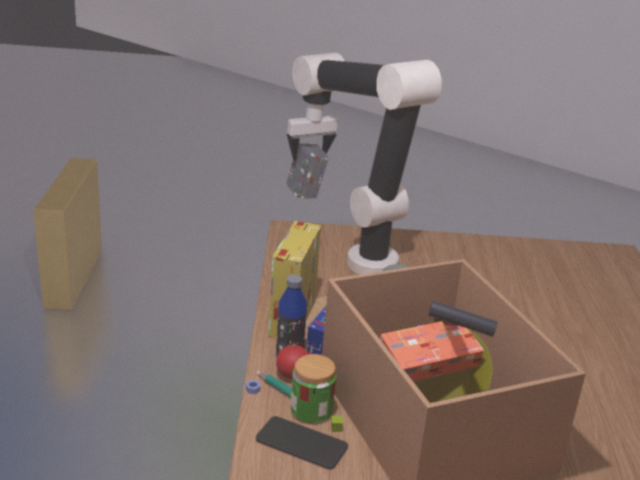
> depth check: point (386, 423) vs the bottle near (291, 315), which is farther
bottle near (291, 315)
> depth check: the jar near (313, 388) vs point (60, 161), which is farther
point (60, 161)
> depth check: point (224, 134) vs the box near (295, 262), which is farther
point (224, 134)
> depth check: point (258, 276) vs point (201, 113), which is farther
point (201, 113)
> What's the depth of point (391, 360) in this frame? Give it in cm.
144
